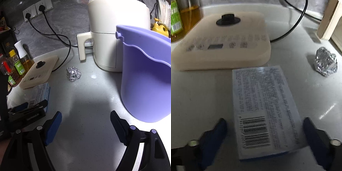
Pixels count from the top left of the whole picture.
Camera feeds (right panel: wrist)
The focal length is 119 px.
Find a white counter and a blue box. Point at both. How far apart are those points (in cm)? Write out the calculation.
White counter: at (187, 100), depth ~ 13.5 cm
Blue box: at (264, 107), depth ~ 11.5 cm
Gap across the image ~ 10.4 cm
Depth gap = 13.5 - 11.5 = 2.0 cm
Straight-line distance = sqrt(gap across the image**2 + depth gap**2) = sqrt(10.4**2 + 2.0**2) = 10.6 cm
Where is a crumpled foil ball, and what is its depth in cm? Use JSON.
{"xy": [326, 61], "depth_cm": 17.0}
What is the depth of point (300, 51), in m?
0.226
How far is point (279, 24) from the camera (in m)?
0.304
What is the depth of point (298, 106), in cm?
14.6
